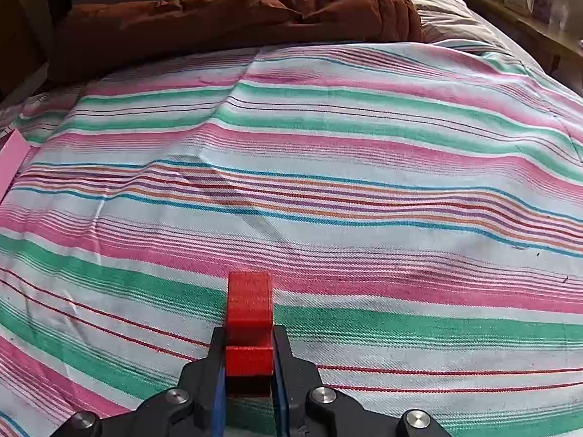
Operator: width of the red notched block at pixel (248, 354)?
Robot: Approximately 1.5 centimetres.
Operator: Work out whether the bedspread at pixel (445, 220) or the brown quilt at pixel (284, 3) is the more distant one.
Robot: The brown quilt.
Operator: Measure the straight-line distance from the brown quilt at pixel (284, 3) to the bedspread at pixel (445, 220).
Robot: Approximately 30.2 centimetres.
